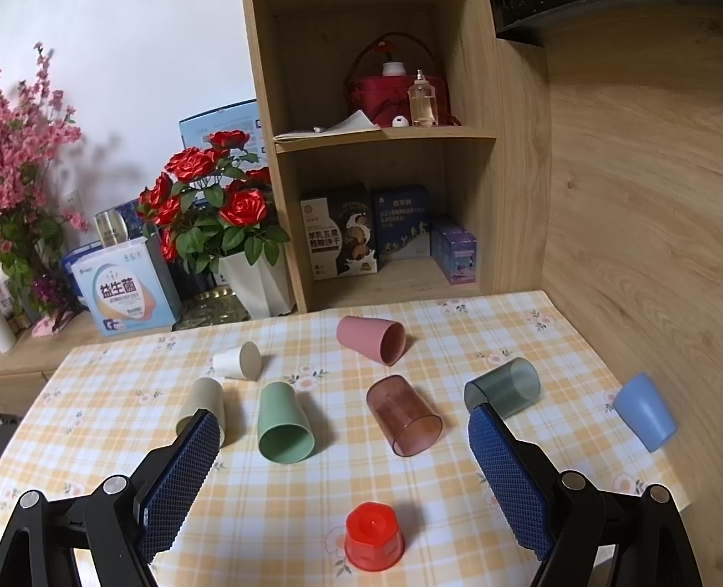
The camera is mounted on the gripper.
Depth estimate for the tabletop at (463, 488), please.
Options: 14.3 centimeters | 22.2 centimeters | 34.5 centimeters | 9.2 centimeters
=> 34.5 centimeters
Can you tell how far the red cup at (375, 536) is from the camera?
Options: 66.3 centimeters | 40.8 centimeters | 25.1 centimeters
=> 25.1 centimeters
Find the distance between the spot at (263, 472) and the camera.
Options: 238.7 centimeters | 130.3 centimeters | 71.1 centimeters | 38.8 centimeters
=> 38.8 centimeters
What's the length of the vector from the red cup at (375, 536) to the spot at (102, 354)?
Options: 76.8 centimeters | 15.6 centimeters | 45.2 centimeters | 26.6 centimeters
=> 76.8 centimeters
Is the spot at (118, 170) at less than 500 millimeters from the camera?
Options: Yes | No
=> No
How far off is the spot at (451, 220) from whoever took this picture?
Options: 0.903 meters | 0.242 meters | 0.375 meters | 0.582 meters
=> 0.903 meters
